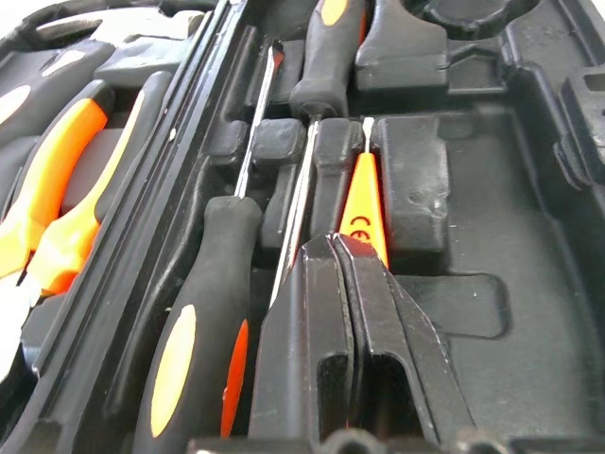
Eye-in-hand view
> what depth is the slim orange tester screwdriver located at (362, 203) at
11.3 cm
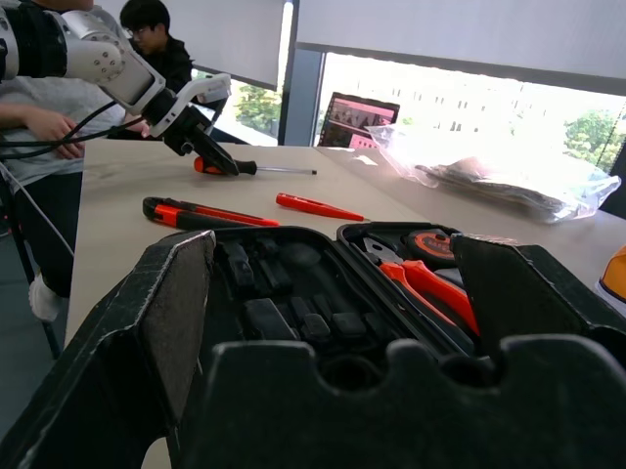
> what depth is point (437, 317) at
26.6 cm
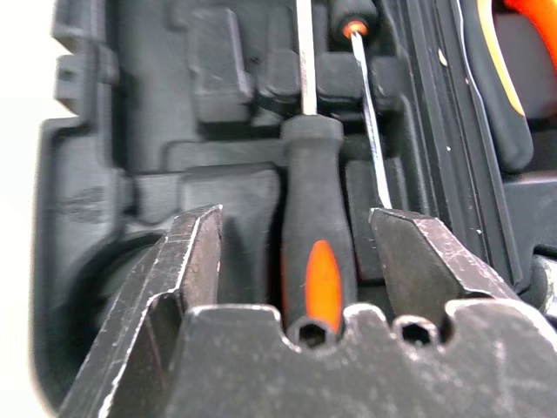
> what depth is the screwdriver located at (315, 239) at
11.2 cm
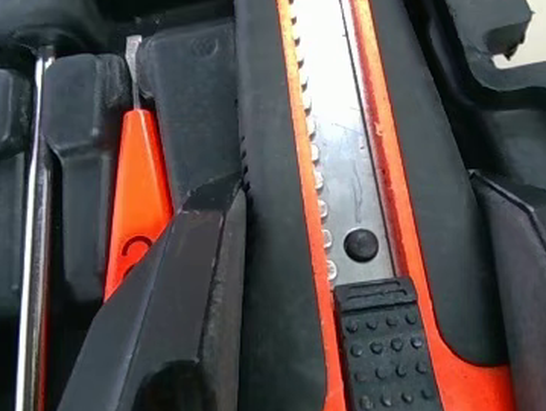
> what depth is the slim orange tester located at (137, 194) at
11.0 cm
